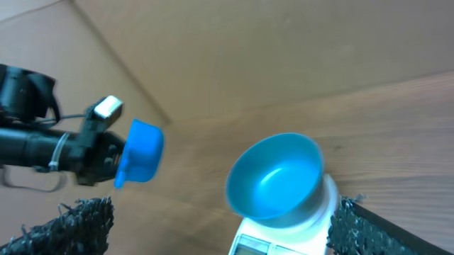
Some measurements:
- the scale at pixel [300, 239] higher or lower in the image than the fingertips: Lower.
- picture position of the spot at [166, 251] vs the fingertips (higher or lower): Lower.
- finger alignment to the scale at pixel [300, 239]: Right 11.2 cm, down 22.5 cm.
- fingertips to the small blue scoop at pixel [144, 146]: 23.6 cm.
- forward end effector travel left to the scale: 17.0 cm.
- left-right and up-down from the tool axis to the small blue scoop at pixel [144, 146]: Left 10.8 cm, down 8.0 cm.
